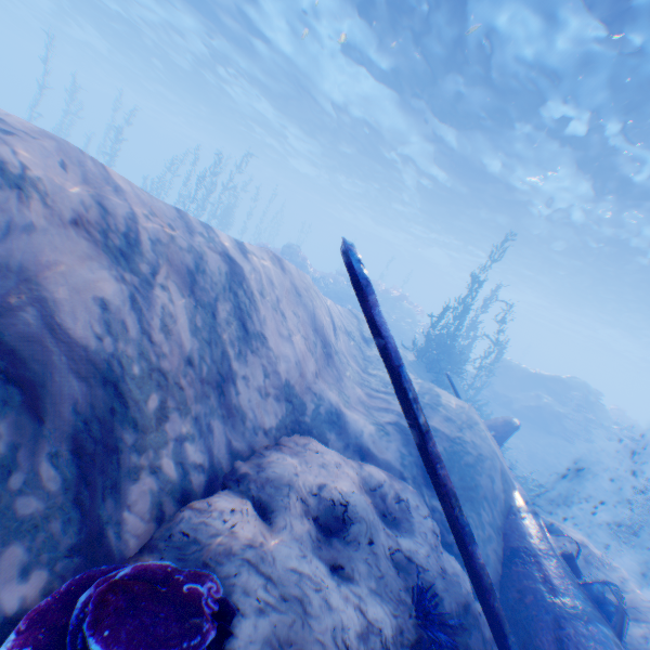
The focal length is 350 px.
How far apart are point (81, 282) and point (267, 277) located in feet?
11.4

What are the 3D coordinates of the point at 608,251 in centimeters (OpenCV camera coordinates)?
(1818, -470, 2251)

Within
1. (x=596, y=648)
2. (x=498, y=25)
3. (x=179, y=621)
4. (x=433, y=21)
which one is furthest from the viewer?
(x=433, y=21)

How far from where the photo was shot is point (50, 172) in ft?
10.4

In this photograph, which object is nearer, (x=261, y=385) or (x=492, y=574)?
(x=261, y=385)

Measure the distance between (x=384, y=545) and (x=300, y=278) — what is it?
5.47 metres

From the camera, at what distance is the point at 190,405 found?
3.95 metres

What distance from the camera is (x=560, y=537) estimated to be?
830 centimetres

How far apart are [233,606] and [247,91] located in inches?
1313

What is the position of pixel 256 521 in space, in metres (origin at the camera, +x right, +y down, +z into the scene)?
(-0.71, 2.02, 3.55)

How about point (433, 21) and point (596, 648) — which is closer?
point (596, 648)

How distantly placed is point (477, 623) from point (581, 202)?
2103 centimetres

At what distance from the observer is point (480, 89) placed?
559 inches

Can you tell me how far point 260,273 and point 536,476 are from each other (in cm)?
1752

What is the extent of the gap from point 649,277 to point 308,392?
2779 cm

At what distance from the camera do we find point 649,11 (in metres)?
8.62

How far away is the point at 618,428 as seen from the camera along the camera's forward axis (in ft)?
69.7

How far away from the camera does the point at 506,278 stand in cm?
4502

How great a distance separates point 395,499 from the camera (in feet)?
17.2

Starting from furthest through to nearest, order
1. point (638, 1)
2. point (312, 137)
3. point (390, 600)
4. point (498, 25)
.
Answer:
point (312, 137), point (498, 25), point (638, 1), point (390, 600)

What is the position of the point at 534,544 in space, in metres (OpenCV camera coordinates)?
(3.81, 3.99, 6.37)

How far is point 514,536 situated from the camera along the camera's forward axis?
21.8 ft

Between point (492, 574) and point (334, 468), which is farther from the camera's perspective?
point (492, 574)
